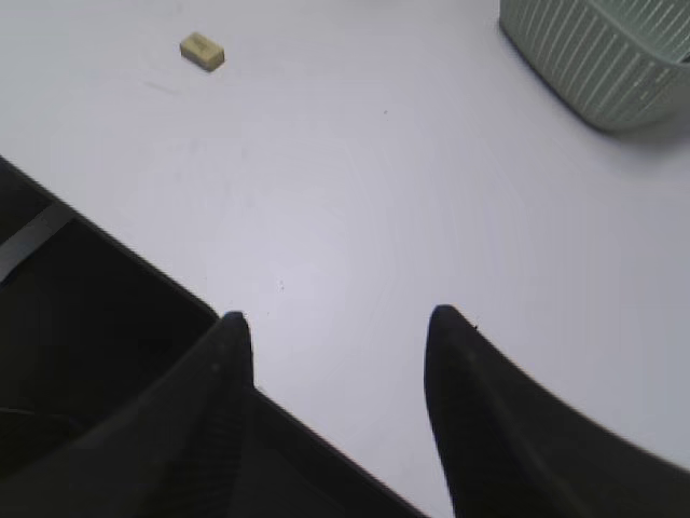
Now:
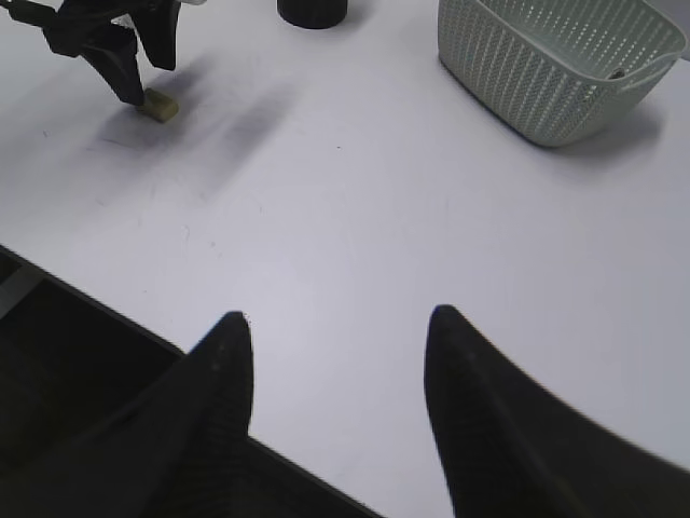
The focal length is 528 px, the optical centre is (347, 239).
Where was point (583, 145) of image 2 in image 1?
[645, 131]
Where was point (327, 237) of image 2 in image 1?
[367, 206]
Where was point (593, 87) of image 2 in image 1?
[666, 70]
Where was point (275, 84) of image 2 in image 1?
[325, 40]
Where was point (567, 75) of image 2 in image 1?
[640, 54]
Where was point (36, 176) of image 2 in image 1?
[78, 117]
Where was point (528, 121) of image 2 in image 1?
[589, 101]
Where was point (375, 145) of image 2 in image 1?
[424, 113]
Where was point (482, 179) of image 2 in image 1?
[533, 159]
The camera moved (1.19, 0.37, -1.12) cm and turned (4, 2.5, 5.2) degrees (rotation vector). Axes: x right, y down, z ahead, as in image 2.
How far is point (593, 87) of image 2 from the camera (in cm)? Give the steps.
Match in image 1: (666, 70)
Lens distortion: small
Without the rotation = (666, 70) rotated by (-4, -2.5, -5.2) degrees = (615, 88)
Disparity in x = 615 - 593 = 22 px
Pixels from centre = 615 - 347 = 268 px
Depth = (focal length * move right - pixels from centre * move ahead) / disparity = (528 * 1.19 - 268 * (-1.12)) / 22 = (628.32 - (-300.16)) / 22 = 928.48 / 22 = 42.2 cm
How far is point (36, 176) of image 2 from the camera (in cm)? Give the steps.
Match in image 1: (78, 117)
Lens distortion: small
Without the rotation = (78, 117) rotated by (-4, -2.5, -5.2) degrees = (43, 179)
Disparity in x = 43 - 36 = 7 px, too small to triangulate
Estimated depth ≈ 42.1 cm
